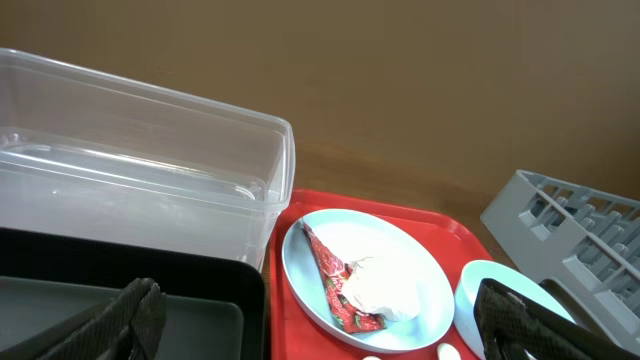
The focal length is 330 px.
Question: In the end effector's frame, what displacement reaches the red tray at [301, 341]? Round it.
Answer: Left by 2cm / down by 17cm / forward by 11cm.

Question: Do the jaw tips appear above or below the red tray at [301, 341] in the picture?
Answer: Above.

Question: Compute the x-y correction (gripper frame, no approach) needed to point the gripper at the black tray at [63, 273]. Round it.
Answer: Left by 20cm / down by 10cm.

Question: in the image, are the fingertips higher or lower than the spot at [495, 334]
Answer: Higher.

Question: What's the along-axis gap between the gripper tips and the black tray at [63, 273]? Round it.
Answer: Approximately 12cm.

